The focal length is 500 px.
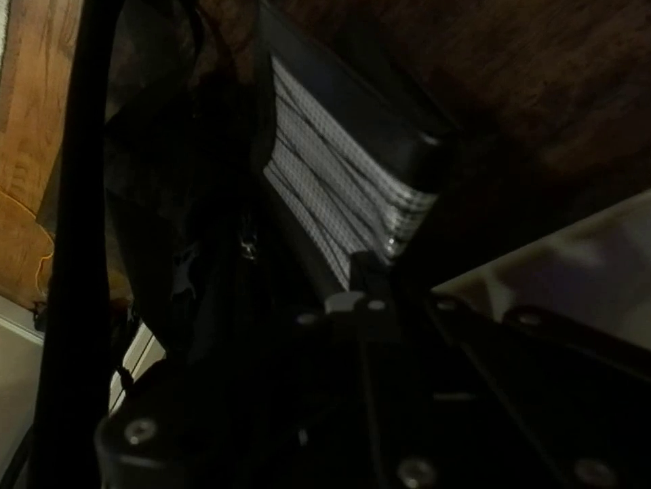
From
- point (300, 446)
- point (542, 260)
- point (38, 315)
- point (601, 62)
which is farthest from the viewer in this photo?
point (38, 315)

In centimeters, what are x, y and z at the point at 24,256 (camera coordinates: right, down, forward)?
(-141.9, 5.6, 225.9)

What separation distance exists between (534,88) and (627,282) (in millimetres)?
142

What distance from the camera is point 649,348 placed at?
309 mm

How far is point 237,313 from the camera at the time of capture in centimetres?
24.0

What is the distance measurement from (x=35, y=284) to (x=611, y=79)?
2714 mm

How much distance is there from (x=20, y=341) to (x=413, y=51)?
2937 mm

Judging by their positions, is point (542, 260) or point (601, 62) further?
point (542, 260)

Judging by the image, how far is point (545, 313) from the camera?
4.95 inches

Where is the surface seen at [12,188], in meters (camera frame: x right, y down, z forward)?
(-1.226, -0.219, 1.878)

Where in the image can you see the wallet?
(325, 162)

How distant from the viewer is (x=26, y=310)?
2.690 m

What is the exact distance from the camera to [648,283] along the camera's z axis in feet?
1.076

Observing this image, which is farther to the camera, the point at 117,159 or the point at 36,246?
the point at 36,246

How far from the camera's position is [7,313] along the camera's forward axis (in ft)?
8.576

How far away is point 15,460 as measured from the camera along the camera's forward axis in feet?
6.221

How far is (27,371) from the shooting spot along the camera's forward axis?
8.397ft
